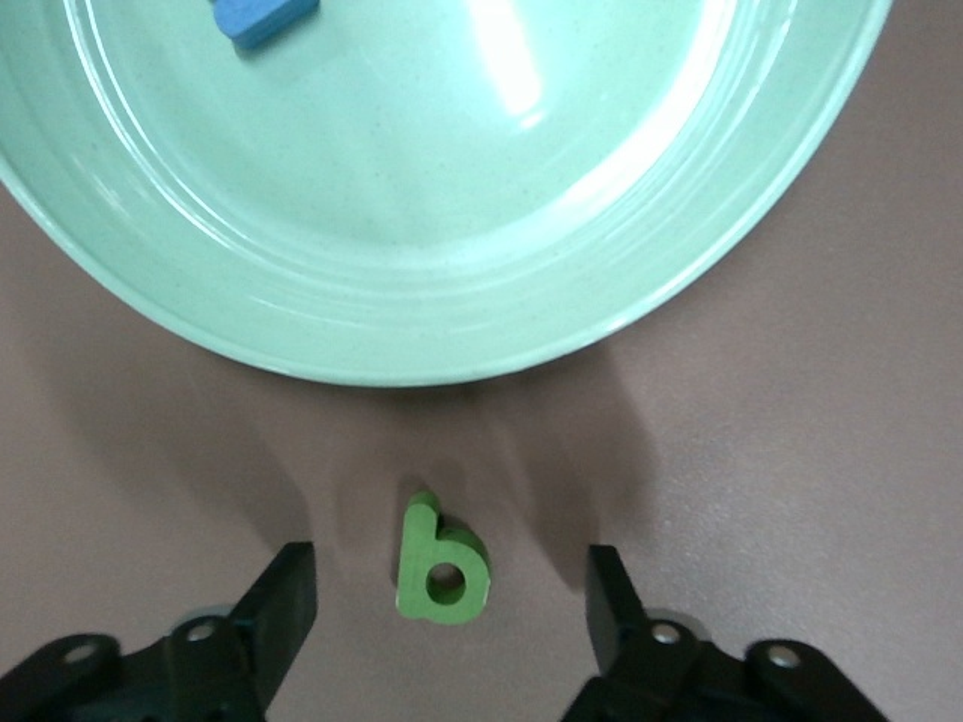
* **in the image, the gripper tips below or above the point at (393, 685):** Above.
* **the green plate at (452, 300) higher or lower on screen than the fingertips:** Higher.
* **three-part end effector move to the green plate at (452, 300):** 0.2cm right, 8.0cm up and 2.1cm back.
